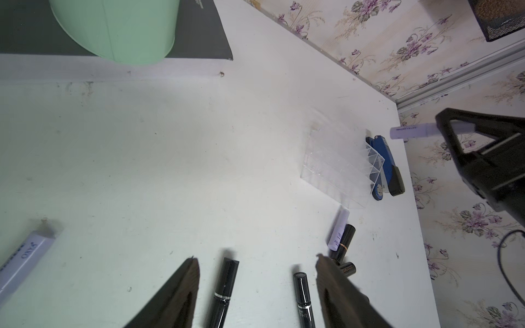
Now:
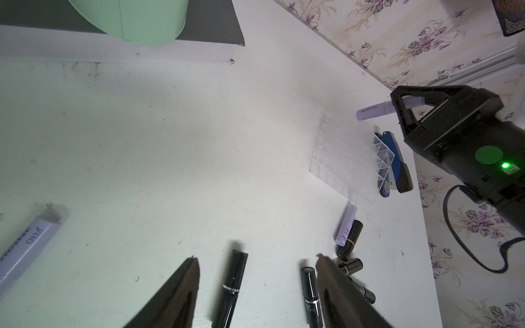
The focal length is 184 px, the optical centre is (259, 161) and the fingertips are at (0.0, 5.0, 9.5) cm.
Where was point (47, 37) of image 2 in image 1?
[42, 61]
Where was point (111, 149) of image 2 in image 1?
[104, 164]
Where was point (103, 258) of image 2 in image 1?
[96, 270]
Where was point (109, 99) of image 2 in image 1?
[102, 116]
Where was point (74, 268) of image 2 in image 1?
[68, 281]
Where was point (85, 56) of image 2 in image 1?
[79, 76]
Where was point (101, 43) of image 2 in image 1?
[93, 64]
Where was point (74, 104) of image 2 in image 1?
[68, 122]
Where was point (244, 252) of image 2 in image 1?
[236, 259]
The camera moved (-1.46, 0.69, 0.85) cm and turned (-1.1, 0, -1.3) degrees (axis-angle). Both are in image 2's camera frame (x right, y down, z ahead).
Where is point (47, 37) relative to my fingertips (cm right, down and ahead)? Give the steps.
In image 1: (42, 61)
Lens distortion: small
With the camera's turn undone = (42, 61) rotated by (1.1, 0, 1.3) degrees = (42, 51)
Shift in y = 51 - 37 = 14 px
Pixels from centre = 51 - 161 = -110 px
Depth = (focal length * move down - pixels from centre * move ahead) / shift = (184 * 0.69 - (-110) * 0.85) / 14 = (126.96 - (-93.5)) / 14 = 220.46 / 14 = 15.7 cm
Right of the camera ≈ -18.1 cm
Down from the camera ≈ -10.0 cm
Offset = (right, down, depth) - fingertips = (-18.1, -10.0, 15.7) - (0.0, 5.0, 9.5) = (-18.1, -15.0, 6.2) cm
Would the fingertips close on that exact spot? no
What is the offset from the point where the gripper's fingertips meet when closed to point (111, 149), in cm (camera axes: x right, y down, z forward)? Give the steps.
In image 1: (104, 164)
Lens distortion: small
With the camera's turn undone = (104, 164) rotated by (1.1, 0, 1.3) degrees = (104, 157)
Shift in y = 157 - 149 = 8 px, too small to triangulate
Depth by eye ≈ 19.0 cm
Right of the camera = (x - centre x) * depth / focal length = (111 - 259) * 19.0 / 184 = -15.3 cm
Down from the camera = (y - centre y) * depth / focal length = (149 - 161) * 19.0 / 184 = -1.2 cm
Offset = (right, down, depth) - fingertips = (-15.3, -1.2, 19.0) - (0.0, 5.0, 9.5) = (-15.3, -6.2, 9.5) cm
Would the fingertips close on that exact spot? no
